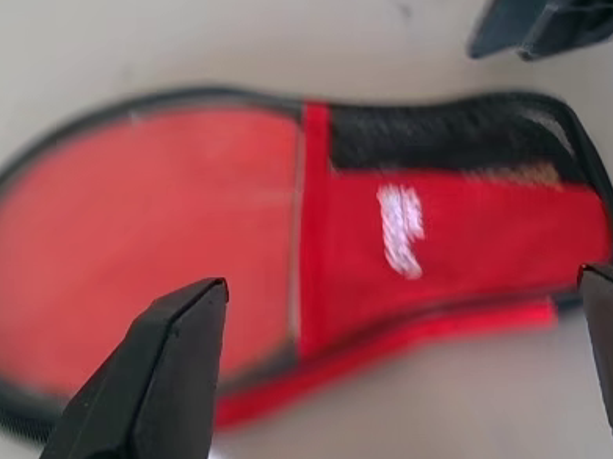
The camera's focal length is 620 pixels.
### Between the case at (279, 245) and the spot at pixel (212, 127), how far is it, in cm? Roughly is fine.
approx. 9 cm

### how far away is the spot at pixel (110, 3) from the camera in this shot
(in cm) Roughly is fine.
approx. 43 cm

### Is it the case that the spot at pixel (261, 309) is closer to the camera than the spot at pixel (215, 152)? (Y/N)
Y

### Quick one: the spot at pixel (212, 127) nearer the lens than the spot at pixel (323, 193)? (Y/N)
N

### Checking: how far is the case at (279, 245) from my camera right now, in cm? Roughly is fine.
approx. 27 cm

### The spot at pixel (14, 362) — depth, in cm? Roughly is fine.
approx. 26 cm

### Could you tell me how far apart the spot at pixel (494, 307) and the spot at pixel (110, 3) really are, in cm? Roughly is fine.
approx. 34 cm

